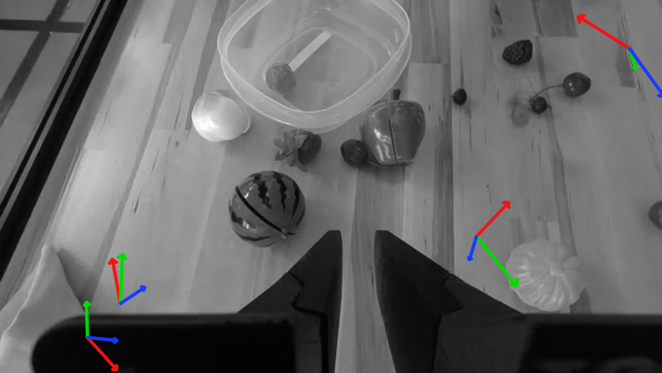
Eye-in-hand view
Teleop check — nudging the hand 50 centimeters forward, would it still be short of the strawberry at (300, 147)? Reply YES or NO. NO
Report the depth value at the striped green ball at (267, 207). 25.0 centimeters
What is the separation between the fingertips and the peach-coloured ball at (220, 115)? 24.5 centimeters
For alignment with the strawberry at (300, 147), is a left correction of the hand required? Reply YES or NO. YES
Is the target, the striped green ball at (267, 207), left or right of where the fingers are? Left
